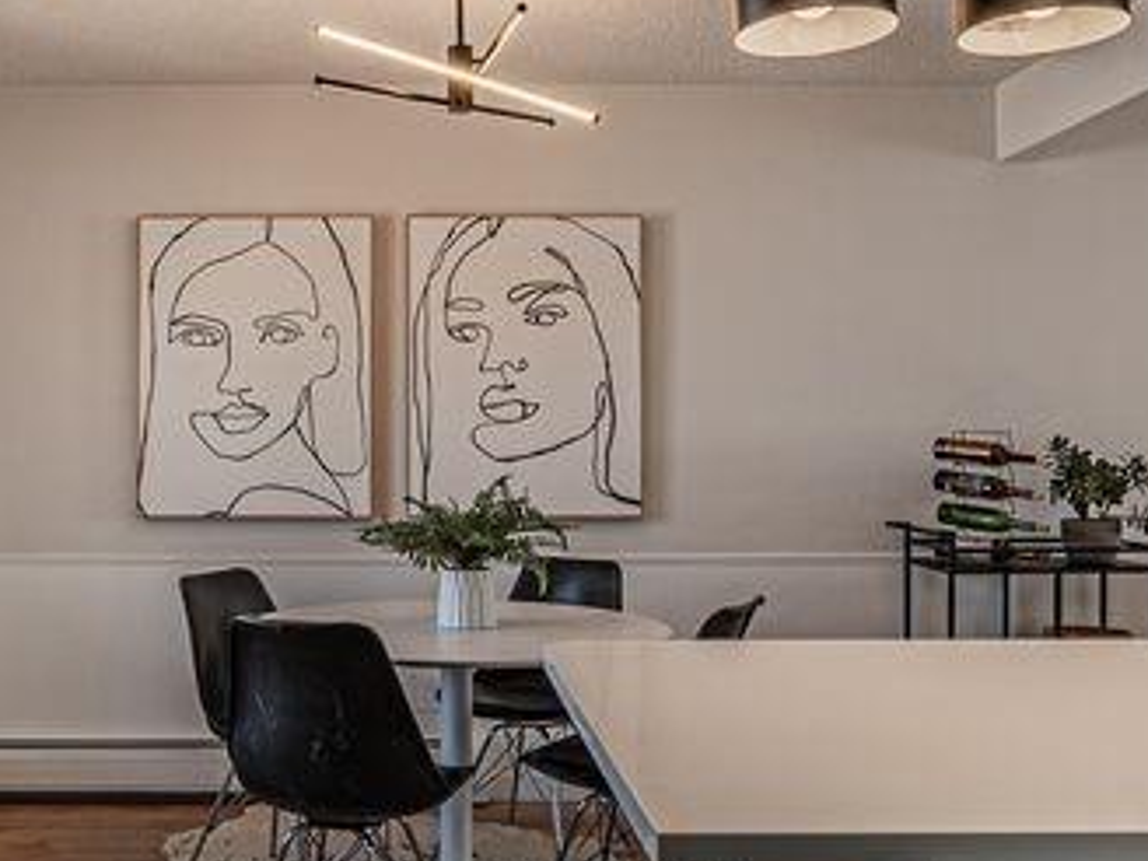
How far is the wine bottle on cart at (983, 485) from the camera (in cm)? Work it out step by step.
Opposite edges: (931, 479), (1035, 492)
True size ~ 34.0 cm
Apparent size = sqrt((1035 - 931)**2 + (492 - 479)**2) = 105 px
Focal length ~ 1250 px
Depth = focal length * true size / apparent size = 1250 * 34.0 / 105 = 404.8 cm
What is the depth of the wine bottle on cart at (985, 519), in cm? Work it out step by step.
Opposite edges: (935, 510), (1033, 528)
True size ~ 31.6 cm
Apparent size = sqrt((1033 - 935)**2 + (528 - 510)**2) = 100 px
Depth = focal length * true size / apparent size = 1250 * 31.6 / 100 = 395.0 cm
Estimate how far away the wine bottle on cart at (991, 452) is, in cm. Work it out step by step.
Opposite edges: (932, 444), (1038, 458)
True size ~ 35.0 cm
Apparent size = sqrt((1038 - 932)**2 + (458 - 444)**2) = 107 px
Depth = focal length * true size / apparent size = 1250 * 35.0 / 107 = 408.9 cm
